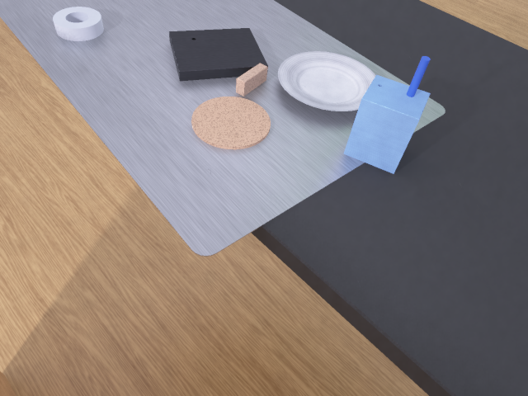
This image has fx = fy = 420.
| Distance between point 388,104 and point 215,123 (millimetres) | 200 |
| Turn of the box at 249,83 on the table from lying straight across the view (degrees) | 54 |
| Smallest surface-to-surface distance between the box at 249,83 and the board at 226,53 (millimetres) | 4 |
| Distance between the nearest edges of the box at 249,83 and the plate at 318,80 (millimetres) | 14 |
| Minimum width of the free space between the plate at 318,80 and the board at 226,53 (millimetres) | 15 |
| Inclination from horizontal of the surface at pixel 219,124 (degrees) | 0 |
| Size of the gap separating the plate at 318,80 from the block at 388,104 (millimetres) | 19 |
